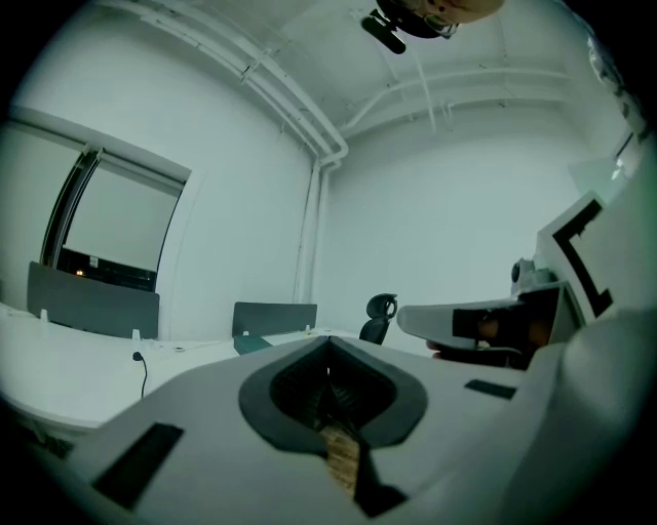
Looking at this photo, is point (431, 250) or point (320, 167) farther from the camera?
point (320, 167)

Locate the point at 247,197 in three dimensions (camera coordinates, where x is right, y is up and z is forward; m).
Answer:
(-0.651, 0.514, 1.097)

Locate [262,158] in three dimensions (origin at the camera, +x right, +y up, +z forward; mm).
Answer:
(-617, 947, 1196)

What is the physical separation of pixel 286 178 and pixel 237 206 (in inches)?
25.67

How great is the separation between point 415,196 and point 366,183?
593 millimetres

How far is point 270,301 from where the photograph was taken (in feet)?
4.013

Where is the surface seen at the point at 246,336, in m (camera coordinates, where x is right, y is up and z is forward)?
(-0.486, -0.441, 0.794)

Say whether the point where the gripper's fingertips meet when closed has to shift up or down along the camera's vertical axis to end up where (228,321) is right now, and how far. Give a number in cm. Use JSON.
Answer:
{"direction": "down", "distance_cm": 36.0}

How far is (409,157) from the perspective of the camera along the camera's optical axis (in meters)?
1.475

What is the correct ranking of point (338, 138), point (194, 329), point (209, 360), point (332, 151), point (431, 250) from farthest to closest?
1. point (332, 151)
2. point (338, 138)
3. point (431, 250)
4. point (194, 329)
5. point (209, 360)

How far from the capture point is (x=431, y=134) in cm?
137.1

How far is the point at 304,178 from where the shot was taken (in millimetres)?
1666

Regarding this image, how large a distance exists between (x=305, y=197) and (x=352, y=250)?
801 millimetres

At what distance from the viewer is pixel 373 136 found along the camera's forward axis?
1.817 metres

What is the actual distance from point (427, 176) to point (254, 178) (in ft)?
5.465

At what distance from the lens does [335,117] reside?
1.595 m

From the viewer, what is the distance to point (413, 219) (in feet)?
4.389

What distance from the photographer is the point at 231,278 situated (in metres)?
0.975

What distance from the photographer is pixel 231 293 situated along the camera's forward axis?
96.6cm

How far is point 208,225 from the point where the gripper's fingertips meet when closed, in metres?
1.137

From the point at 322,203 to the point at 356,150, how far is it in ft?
3.241

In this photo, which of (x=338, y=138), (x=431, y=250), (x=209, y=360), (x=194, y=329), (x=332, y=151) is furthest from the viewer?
(x=332, y=151)

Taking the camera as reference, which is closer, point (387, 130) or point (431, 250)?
point (431, 250)

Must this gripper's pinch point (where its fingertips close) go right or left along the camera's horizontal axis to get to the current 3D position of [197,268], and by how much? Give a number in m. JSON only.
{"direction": "left", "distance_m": 0.828}

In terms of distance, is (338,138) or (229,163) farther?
(338,138)

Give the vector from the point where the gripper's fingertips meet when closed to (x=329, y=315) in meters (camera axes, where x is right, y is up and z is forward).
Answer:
(-0.017, -0.507, 1.457)

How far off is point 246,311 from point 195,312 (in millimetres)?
329
